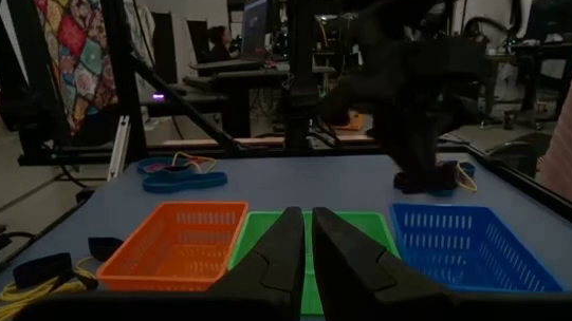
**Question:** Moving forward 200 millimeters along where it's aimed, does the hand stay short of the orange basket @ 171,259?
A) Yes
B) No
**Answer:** A

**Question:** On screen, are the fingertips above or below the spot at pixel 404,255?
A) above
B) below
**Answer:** A

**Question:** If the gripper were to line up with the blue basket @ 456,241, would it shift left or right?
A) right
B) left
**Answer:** A

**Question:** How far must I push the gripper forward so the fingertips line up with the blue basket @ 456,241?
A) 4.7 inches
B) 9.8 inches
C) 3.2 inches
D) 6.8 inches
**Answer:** B

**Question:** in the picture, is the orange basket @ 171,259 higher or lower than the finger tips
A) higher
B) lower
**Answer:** B

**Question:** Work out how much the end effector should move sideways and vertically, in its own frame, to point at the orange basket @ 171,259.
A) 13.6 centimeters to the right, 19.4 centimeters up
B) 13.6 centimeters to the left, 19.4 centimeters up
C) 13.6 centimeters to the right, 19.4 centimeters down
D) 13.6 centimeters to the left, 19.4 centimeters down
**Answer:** D

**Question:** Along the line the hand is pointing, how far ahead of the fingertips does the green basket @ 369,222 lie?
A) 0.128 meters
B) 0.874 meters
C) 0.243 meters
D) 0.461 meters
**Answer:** C

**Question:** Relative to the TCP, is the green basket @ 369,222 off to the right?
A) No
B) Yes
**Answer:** B

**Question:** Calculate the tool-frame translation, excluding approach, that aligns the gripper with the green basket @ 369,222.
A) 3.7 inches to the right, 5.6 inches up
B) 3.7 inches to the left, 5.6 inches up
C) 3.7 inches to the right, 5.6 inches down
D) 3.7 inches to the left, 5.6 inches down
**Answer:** C

